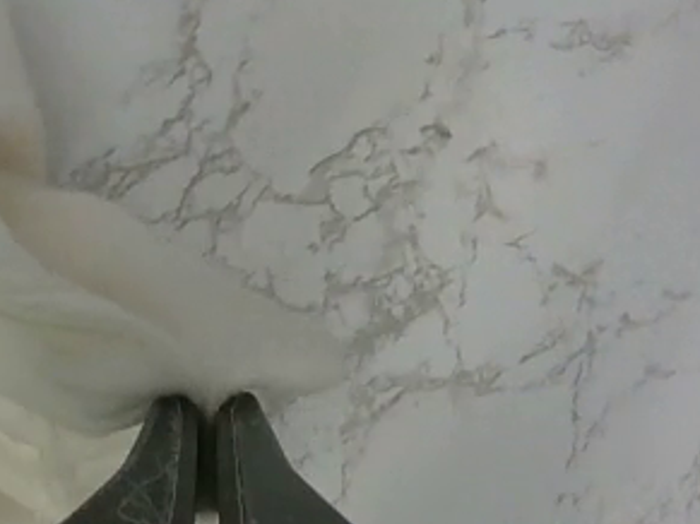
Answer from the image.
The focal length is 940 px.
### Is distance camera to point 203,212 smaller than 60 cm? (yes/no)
yes

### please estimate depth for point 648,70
39.7 cm

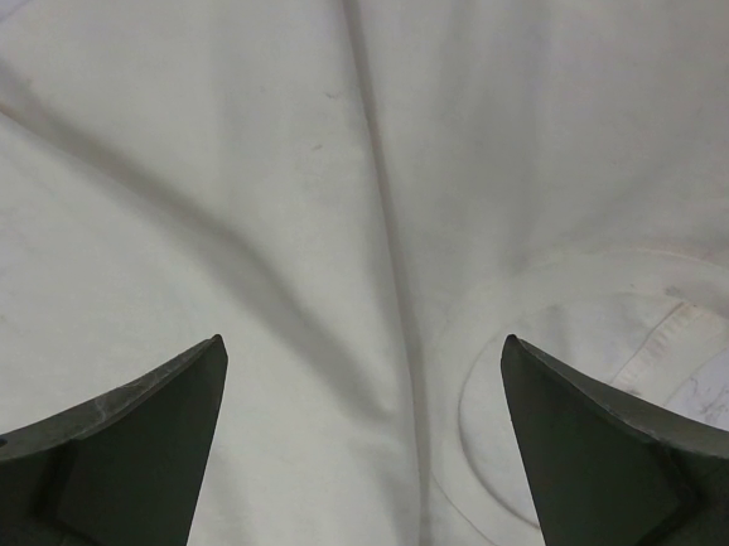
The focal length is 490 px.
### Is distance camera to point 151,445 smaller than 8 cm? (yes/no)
no

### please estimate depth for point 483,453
26.4 cm

